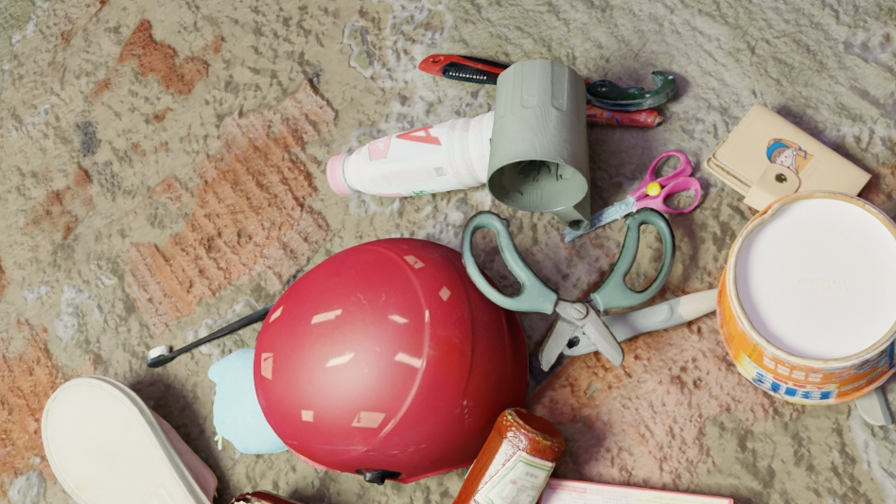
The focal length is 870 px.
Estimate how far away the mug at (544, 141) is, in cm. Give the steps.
Edges: (534, 59), (539, 212)
Physical size across the view ~ 13.2 cm
Size in pixels = sqrt((539 - 534)**2 + (212 - 59)**2) = 153 px
Depth = focal length * physical size / size in pixels = 870 * 13.2 / 153 = 75.1 cm
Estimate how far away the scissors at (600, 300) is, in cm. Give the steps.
Edges: (462, 261), (673, 261)
Physical size across the view ~ 17.2 cm
Size in pixels = 673 - 462 = 211 px
Depth = focal length * physical size / size in pixels = 870 * 17.2 / 211 = 70.9 cm
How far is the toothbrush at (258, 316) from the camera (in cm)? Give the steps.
Edges: (147, 361), (265, 317)
Physical size across the view ~ 12.5 cm
Size in pixels = sqrt((265 - 147)**2 + (361 - 317)**2) = 126 px
Depth = focal length * physical size / size in pixels = 870 * 12.5 / 126 = 86.3 cm
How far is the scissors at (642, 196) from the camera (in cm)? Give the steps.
Edges: (565, 229), (702, 197)
Physical size across the view ~ 12.5 cm
Size in pixels = sqrt((702 - 565)**2 + (229 - 197)**2) = 141 px
Depth = focal length * physical size / size in pixels = 870 * 12.5 / 141 = 77.1 cm
